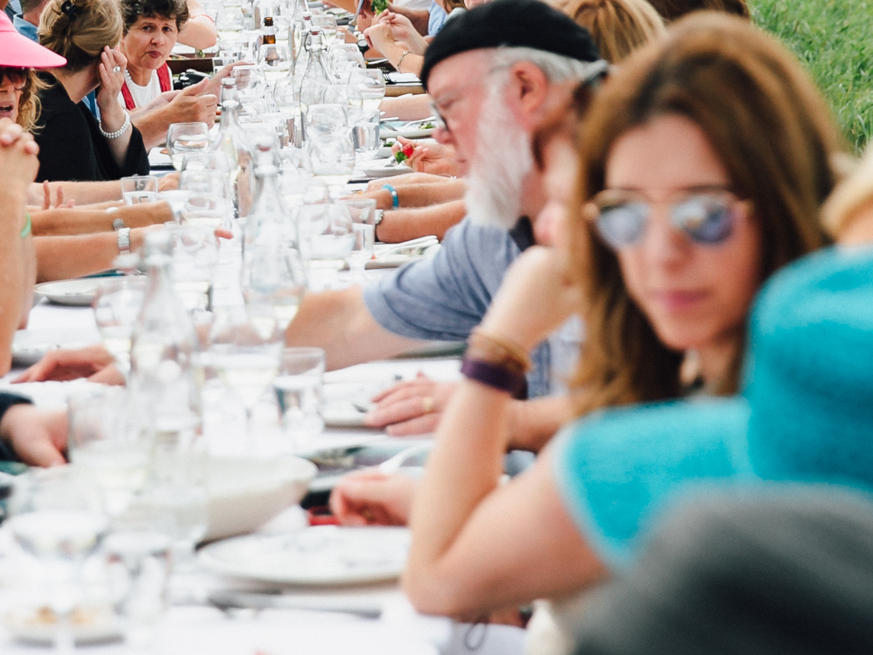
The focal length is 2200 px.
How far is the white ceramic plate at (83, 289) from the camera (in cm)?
483.6
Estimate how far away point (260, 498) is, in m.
2.80
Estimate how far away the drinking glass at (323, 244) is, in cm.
434.8
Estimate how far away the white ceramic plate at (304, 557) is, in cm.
267.0
